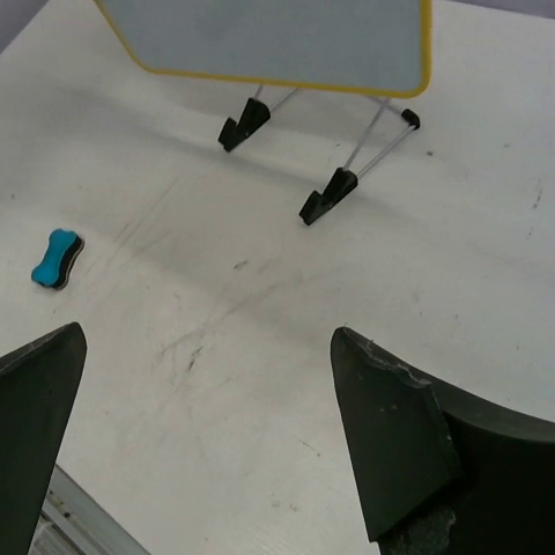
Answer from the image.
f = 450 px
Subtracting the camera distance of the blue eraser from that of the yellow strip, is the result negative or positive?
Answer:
negative
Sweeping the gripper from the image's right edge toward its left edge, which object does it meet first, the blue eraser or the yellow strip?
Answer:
the yellow strip
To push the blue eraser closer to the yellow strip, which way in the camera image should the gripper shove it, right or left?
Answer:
right
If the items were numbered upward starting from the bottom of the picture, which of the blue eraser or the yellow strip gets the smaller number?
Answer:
the blue eraser
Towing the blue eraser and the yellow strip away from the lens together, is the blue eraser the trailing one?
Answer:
no
